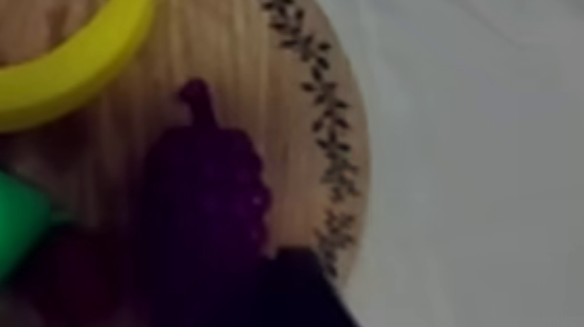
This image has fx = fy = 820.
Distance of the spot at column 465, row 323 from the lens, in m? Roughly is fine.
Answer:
About 0.46 m.
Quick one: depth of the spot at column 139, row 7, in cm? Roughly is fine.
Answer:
About 40 cm.
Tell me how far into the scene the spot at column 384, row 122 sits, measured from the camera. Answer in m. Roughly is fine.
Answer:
About 0.47 m.
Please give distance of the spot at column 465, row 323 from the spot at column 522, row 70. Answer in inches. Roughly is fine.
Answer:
About 6 in.
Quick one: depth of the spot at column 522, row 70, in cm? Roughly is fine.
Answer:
About 50 cm.
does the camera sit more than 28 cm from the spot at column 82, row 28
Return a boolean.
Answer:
True
